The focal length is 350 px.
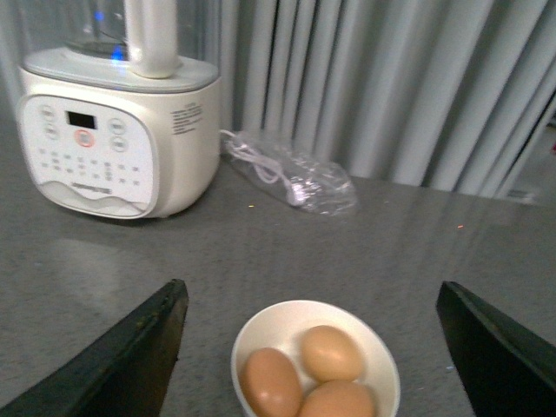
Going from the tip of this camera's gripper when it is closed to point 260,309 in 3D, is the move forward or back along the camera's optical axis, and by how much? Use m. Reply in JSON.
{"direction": "forward", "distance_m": 0.245}

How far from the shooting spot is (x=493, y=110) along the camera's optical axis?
0.589 m

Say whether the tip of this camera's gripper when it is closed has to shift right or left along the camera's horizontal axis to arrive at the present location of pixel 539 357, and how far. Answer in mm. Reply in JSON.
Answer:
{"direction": "right", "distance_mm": 44}

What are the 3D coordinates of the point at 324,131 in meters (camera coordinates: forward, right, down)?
(0.619, 0.082, -0.145)

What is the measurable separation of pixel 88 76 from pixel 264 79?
0.303 m

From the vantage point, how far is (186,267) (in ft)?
1.255

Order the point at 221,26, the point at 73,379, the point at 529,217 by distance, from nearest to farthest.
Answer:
the point at 73,379 < the point at 221,26 < the point at 529,217

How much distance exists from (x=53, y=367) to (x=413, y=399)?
28.9cm

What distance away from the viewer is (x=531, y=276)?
0.461 meters

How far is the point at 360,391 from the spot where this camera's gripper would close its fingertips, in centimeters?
18.0

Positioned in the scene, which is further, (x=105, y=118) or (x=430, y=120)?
(x=430, y=120)

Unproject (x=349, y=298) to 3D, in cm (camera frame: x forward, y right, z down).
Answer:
(37.7, 7.8, 9.4)

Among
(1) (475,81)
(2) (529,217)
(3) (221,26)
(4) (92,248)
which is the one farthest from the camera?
(2) (529,217)

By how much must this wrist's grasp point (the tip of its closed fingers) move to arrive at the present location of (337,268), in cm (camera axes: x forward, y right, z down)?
(31.9, 6.3, 4.5)

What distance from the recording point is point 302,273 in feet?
1.319

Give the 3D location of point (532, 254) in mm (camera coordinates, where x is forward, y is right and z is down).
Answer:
(510, 379, 63)

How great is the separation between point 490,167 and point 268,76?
0.441 m

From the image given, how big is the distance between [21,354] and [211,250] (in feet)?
0.658

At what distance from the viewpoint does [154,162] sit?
0.364 metres

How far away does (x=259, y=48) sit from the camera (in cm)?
54.9

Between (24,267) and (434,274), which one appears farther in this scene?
(434,274)

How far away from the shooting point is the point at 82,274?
0.353 m

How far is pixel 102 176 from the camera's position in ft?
1.236

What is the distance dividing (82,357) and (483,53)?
670mm

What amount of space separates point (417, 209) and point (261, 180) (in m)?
0.266

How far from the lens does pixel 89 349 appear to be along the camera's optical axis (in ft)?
0.226

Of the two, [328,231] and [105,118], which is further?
[328,231]
